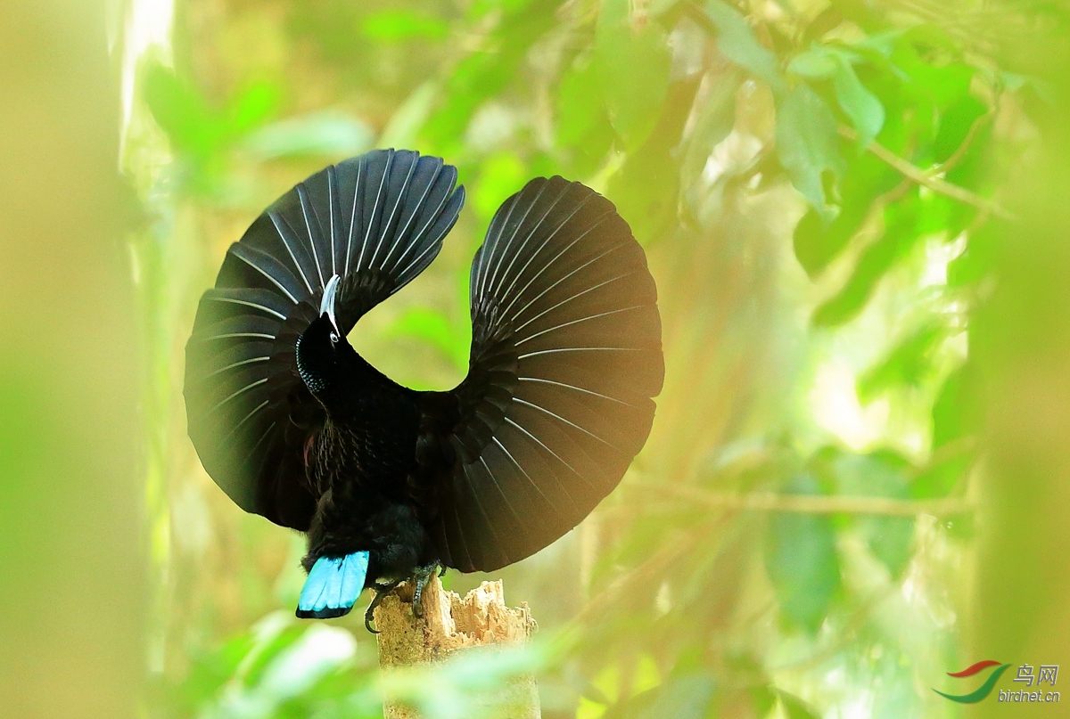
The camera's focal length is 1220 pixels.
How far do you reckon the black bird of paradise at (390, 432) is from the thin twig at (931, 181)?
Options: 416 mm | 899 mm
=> 416 mm
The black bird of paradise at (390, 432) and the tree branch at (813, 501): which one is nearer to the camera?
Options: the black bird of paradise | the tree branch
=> the black bird of paradise
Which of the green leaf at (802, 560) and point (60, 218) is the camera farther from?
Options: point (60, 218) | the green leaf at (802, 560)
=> the green leaf at (802, 560)
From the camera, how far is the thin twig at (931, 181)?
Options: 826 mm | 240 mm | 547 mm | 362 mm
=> 826 mm
